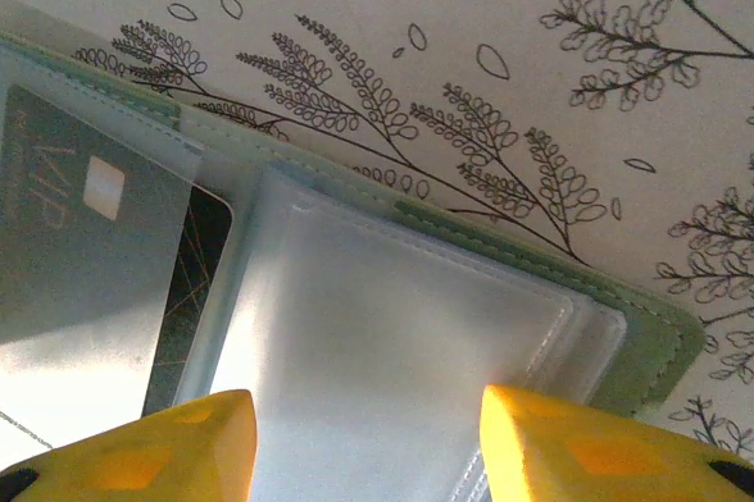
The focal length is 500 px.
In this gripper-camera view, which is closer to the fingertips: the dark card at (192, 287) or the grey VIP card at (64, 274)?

The dark card.

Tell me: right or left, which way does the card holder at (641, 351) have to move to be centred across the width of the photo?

Left.

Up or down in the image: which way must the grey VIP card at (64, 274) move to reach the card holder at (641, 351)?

Down.

